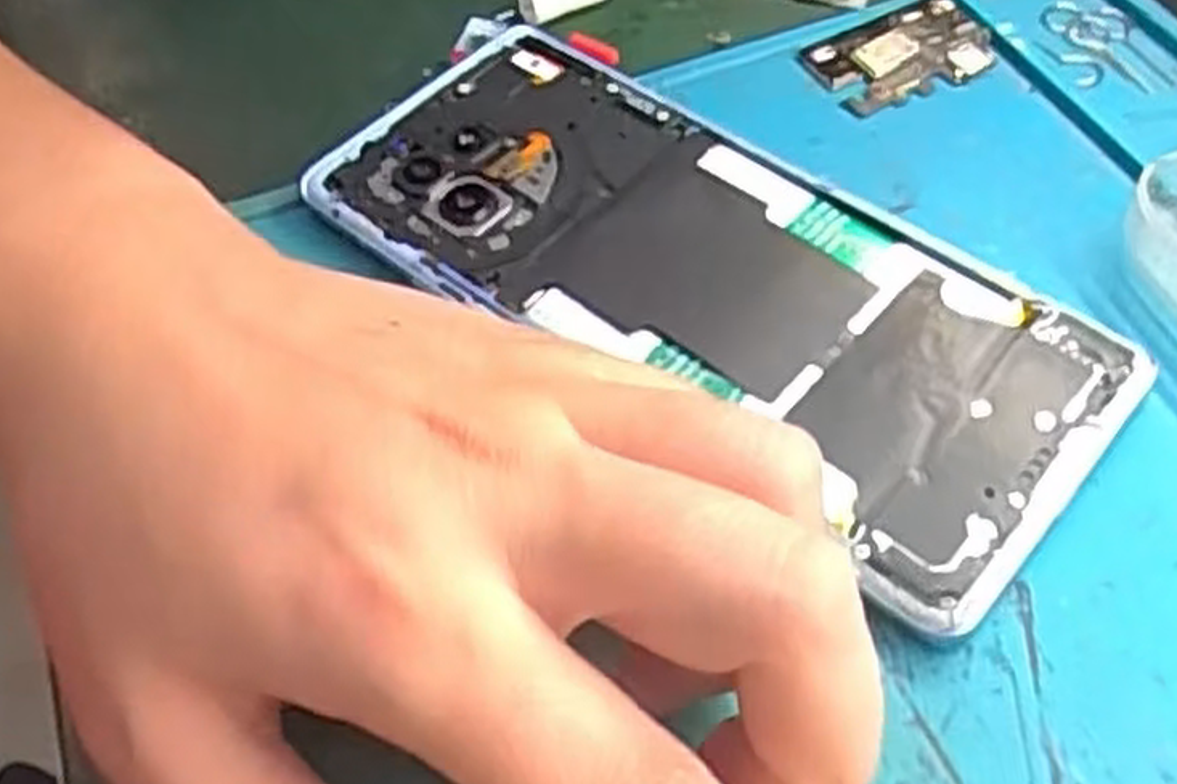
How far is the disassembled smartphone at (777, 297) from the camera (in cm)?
24.1
